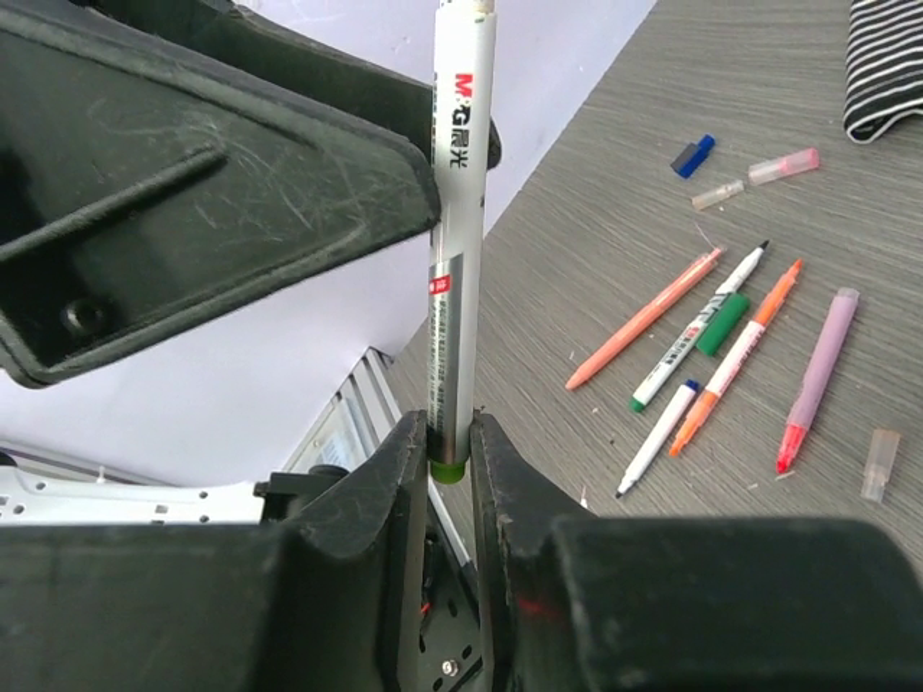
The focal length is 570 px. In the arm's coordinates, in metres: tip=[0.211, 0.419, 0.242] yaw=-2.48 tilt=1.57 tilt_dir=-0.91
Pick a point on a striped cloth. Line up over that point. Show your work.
Striped cloth: at (886, 28)
Where the gripper would land: (445, 420)
Offset right in the picture ~ 0.179 m
Offset up in the picture ~ 0.289 m
Picture right, in the arm's axes = (cos(yaw), sin(yaw)) = (cos(-2.48), sin(-2.48)) = (-0.789, -0.614)
Picture up, in the arm's axes = (-sin(yaw), cos(yaw)) = (0.614, -0.789)
Move = offset right * picture right + offset up * picture up = 0.179 * (-0.789, -0.614) + 0.289 * (0.614, -0.789) = (0.036, -0.338) m
Target = tip + move = (0.211, 0.419) + (0.036, -0.338) = (0.247, 0.081) m
Length of the move = sqrt(0.036**2 + (-0.338)**2) = 0.340 m
Lined up to begin with (within 0.02 m)? 0.340 >= 0.02, so no
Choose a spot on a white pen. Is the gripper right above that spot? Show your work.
White pen: at (678, 352)
Where the gripper would land: (445, 420)
Offset right in the picture ~ -0.006 m (as if seen from straight overhead; perspective puts the point's pixel right of the landing spot)
Offset up in the picture ~ 0.152 m
Picture right, in the arm's axes = (cos(yaw), sin(yaw)) = (cos(-2.48), sin(-2.48)) = (-0.789, -0.614)
Picture up, in the arm's axes = (-sin(yaw), cos(yaw)) = (0.614, -0.789)
Move = offset right * picture right + offset up * picture up = -0.006 * (-0.789, -0.614) + 0.152 * (0.614, -0.789) = (0.098, -0.116) m
Target = tip + move = (0.211, 0.419) + (0.098, -0.116) = (0.309, 0.303) m
Length of the move = sqrt(0.098**2 + (-0.116)**2) = 0.152 m
Lined up (within 0.02 m)? 0.152 >= 0.02, so no
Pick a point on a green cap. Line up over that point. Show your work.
Green cap: at (736, 306)
Where the gripper would land: (445, 420)
Offset right in the picture ~ 0.038 m
Offset up in the picture ~ 0.162 m
Picture right, in the arm's axes = (cos(yaw), sin(yaw)) = (cos(-2.48), sin(-2.48)) = (-0.789, -0.614)
Picture up, in the arm's axes = (-sin(yaw), cos(yaw)) = (0.614, -0.789)
Move = offset right * picture right + offset up * picture up = 0.038 * (-0.789, -0.614) + 0.162 * (0.614, -0.789) = (0.069, -0.151) m
Target = tip + move = (0.211, 0.419) + (0.069, -0.151) = (0.280, 0.268) m
Length of the move = sqrt(0.069**2 + (-0.151)**2) = 0.166 m
Lined up to begin with (within 0.02 m)? 0.166 >= 0.02, so no
